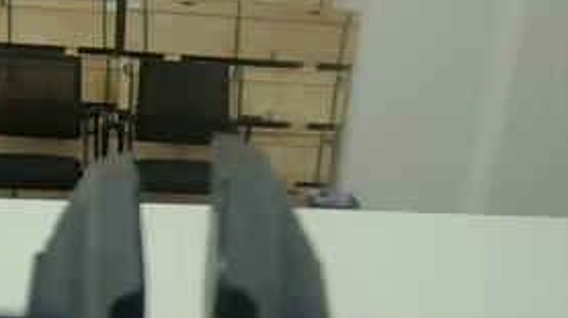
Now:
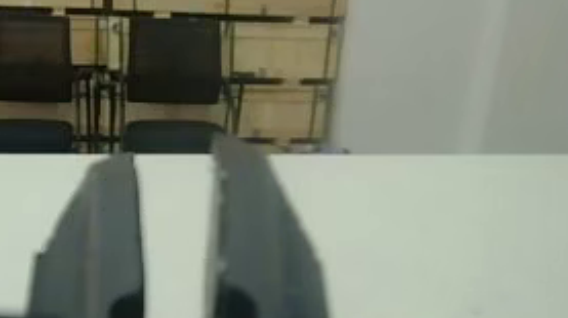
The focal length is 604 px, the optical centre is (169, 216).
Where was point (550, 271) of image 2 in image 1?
out of view
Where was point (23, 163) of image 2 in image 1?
[24, 209]
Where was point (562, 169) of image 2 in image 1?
[567, 233]
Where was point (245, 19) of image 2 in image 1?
[253, 64]
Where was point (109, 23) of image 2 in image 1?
[120, 63]
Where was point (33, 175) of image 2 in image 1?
[33, 223]
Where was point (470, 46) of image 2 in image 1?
[477, 97]
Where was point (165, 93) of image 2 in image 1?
[172, 133]
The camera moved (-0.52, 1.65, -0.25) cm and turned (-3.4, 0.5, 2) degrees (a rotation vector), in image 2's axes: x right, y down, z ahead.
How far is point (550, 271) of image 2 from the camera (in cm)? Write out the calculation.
In image 1: out of view, so can't triangulate
Depth by eye ≈ 39.6 cm
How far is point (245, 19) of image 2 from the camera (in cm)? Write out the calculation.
In image 1: (253, 64)
Lens distortion: small
With the camera's turn undone = (253, 64) rotated by (3.4, -0.5, -2) degrees = (243, 23)
Parallax in y = 23 − 19 = 4 px, too small to triangulate
Depth by eye ≈ 274.6 cm
